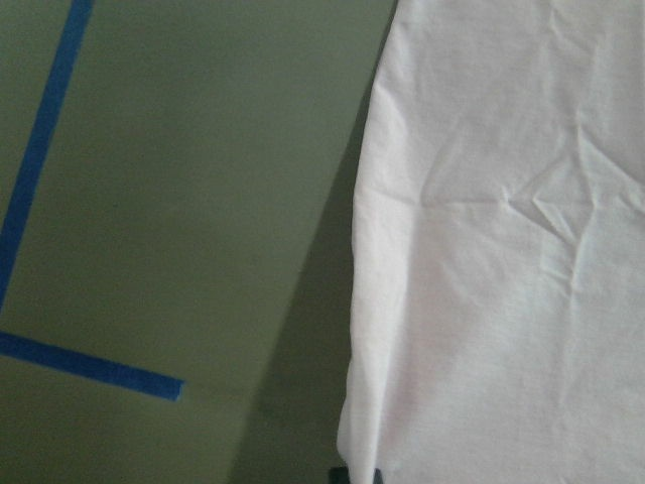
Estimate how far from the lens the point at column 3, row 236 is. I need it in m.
0.210 metres.
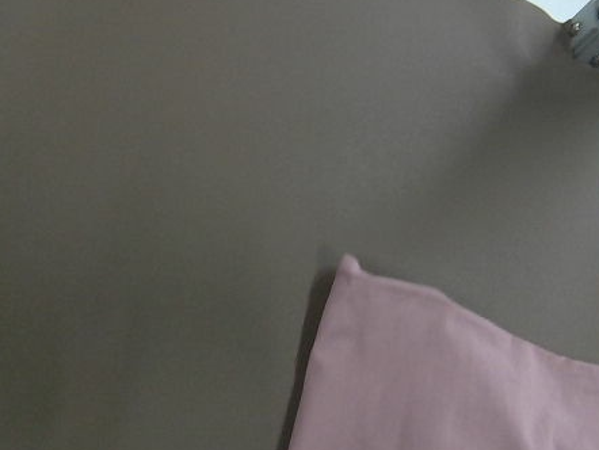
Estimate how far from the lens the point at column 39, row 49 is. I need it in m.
0.274 metres.
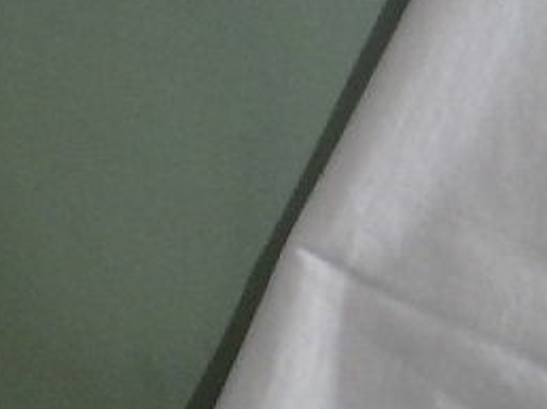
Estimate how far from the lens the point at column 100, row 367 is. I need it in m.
0.183 metres.
